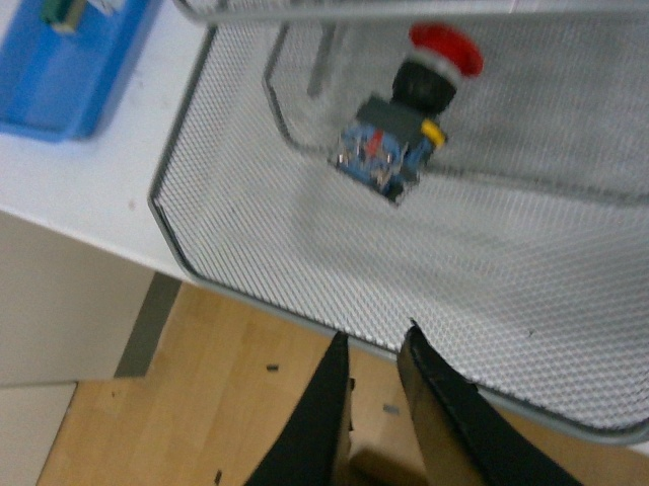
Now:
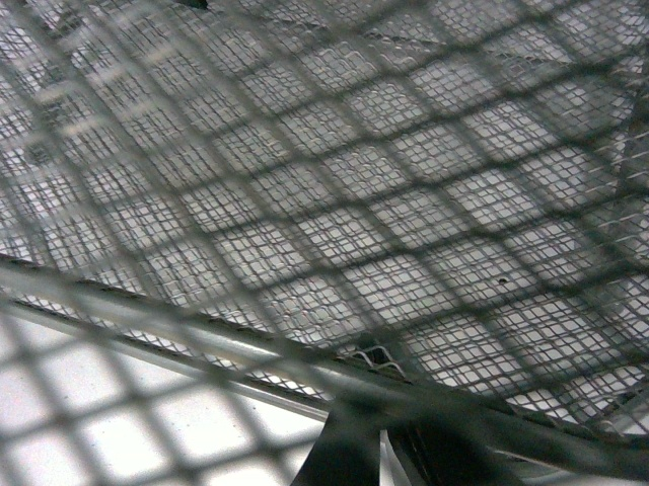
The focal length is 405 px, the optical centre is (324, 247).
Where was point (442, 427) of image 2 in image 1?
on the gripper
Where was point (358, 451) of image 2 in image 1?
on the gripper
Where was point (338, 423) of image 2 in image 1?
on the gripper
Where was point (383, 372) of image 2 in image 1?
on the gripper
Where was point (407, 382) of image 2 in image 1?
on the gripper
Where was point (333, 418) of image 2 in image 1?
on the gripper
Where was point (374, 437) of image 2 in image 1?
on the gripper
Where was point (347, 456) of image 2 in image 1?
on the gripper
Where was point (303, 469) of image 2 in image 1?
on the gripper
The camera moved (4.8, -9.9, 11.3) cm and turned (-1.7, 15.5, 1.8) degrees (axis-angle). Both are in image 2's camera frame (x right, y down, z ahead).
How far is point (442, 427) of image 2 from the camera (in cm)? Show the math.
Match in image 1: it moves with the camera, so can't triangulate
Depth ≈ 6.7 cm
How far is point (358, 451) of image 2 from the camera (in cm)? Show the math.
Match in image 1: it moves with the camera, so can't triangulate
Depth ≈ 6.4 cm
